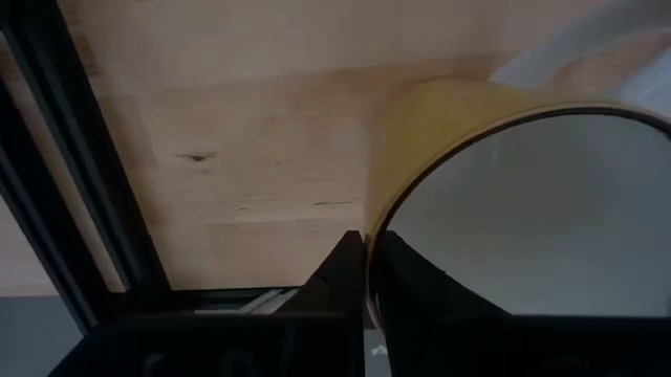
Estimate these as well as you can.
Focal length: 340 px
**What is the distance between the spot at (57,147) and the white mug near (524,199), measured point to point? In cm, please. Reply in plain English.**
About 26.1 centimetres, straight-line.

**I need to know which of the spot at (615,18) and the white mug near (524,199) is farther from the camera. Reply in plain English.**
The spot at (615,18) sits farther back.

**How far is the spot at (36,41) from me, looking through this camera? In cm, please. Reply in plain English.**
About 18.7 centimetres from the camera.

**How far off is the spot at (306,295) from whoever took this picture? In cm, please. Reply in plain English.**
Somewhere near 6.6 centimetres.

**How much farther away does the spot at (196,305) sit than the spot at (464,45)? In cm, please. Reply in plain English.**
The spot at (196,305) is farther by 9.4 centimetres.

**Based on this photo, what's the distance between the spot at (36,41) and the spot at (306,295)? In cm, please. Reply in plain English.**
22.8 centimetres or so.

**Say the depth of the spot at (231,56). In cm, please. Reply in plain English.**
19.5 centimetres or so.

**Estimate the camera's range to the spot at (57,147). In cm, please. Reply in plain English.**
Maybe 20.9 centimetres.

